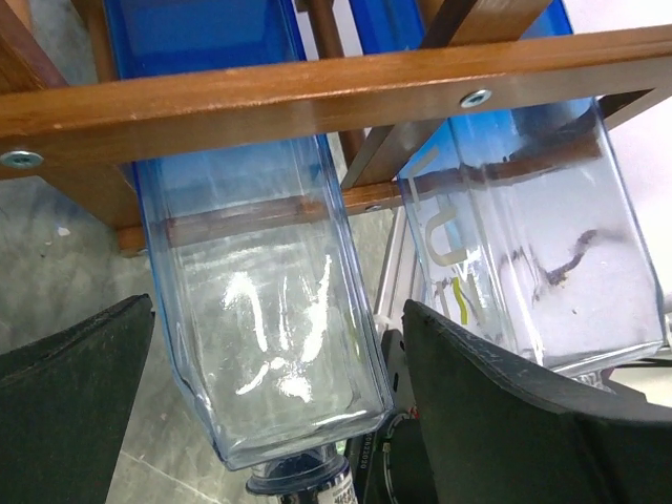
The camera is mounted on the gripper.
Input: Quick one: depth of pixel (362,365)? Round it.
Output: It's about 0.13 meters away.
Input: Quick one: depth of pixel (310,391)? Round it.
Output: It's about 0.13 meters away.
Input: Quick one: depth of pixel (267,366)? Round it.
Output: It's about 0.13 meters away.
